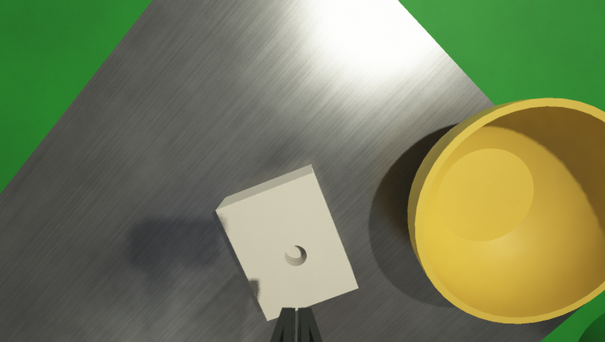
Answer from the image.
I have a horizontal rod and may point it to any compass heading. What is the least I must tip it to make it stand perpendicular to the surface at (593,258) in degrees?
About 10°
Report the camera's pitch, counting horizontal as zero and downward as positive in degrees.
About 79°
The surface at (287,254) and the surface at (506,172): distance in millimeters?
About 152 mm
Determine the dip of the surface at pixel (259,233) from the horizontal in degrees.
About 0°
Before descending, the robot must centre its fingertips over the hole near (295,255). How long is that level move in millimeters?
About 19 mm
